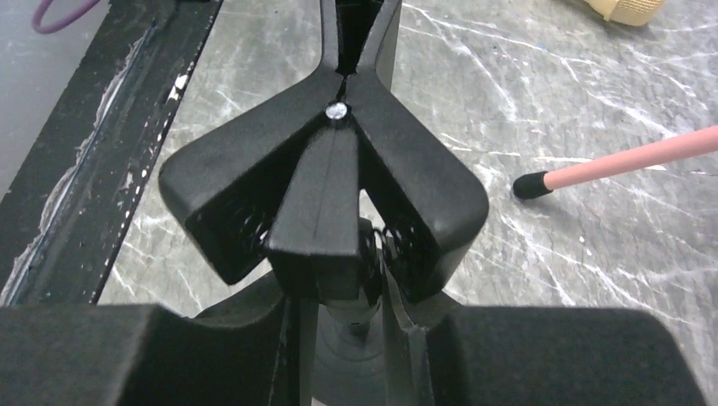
Say how far the tool tip is from the round-based stand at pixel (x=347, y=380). Give it in centimeters. No need to be exact. Just the number.
13
